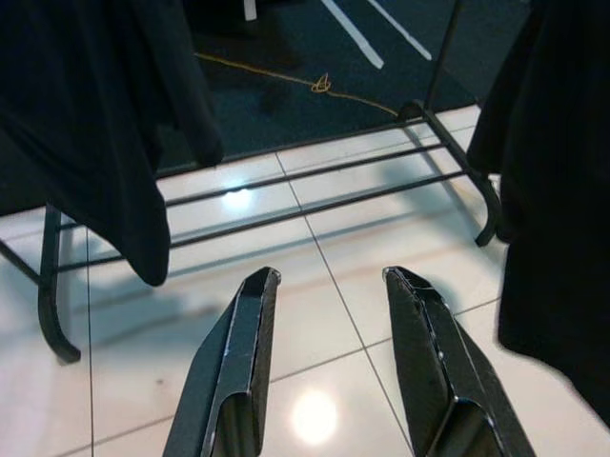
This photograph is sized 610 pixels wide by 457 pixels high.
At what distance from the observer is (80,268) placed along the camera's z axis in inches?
34.24

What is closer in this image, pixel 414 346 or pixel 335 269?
pixel 414 346

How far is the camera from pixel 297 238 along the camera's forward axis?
98.0 centimetres

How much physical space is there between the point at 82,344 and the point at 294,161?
0.703 metres

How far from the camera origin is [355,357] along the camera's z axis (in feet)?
2.728

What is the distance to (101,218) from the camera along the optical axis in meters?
0.589

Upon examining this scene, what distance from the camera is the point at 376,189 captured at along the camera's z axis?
107.6cm

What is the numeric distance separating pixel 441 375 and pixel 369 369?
80.3 cm

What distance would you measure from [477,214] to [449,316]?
1042 mm

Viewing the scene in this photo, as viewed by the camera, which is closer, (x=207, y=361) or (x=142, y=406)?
(x=207, y=361)

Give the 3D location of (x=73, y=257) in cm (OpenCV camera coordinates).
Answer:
(-56.6, 7.2, 92.6)

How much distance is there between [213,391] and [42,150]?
551 mm

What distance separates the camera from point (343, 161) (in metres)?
1.143

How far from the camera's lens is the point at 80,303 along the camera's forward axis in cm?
87.7

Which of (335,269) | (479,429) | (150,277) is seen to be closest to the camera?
(479,429)

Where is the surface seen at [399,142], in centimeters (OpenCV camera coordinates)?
(28.6, -26.8, 120.5)

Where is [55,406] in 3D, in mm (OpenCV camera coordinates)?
(-502, 355, 762)

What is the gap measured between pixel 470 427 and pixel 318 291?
845 millimetres

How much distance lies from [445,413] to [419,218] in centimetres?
99.1

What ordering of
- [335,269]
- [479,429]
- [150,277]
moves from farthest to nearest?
[335,269] > [150,277] > [479,429]

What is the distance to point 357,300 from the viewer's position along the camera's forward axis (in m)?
0.892

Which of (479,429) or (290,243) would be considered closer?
(479,429)

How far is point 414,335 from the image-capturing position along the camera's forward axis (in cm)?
8.6
